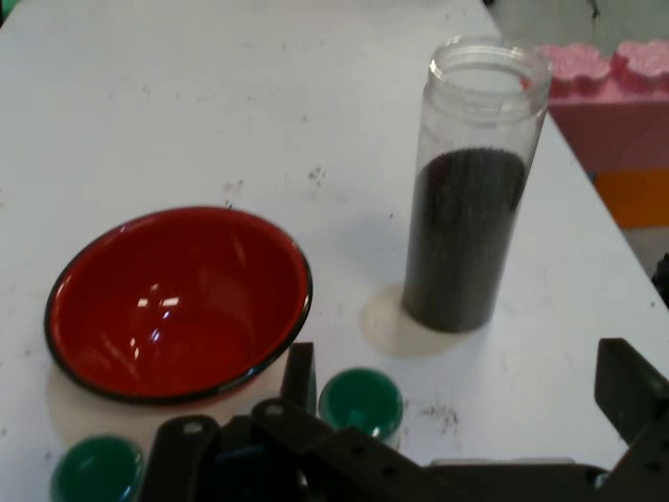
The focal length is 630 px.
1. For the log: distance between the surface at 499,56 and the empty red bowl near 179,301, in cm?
25.7 cm
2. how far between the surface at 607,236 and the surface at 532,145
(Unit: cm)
19.7 cm
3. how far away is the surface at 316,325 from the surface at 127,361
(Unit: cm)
12.5 cm
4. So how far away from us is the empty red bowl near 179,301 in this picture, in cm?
43.5 cm
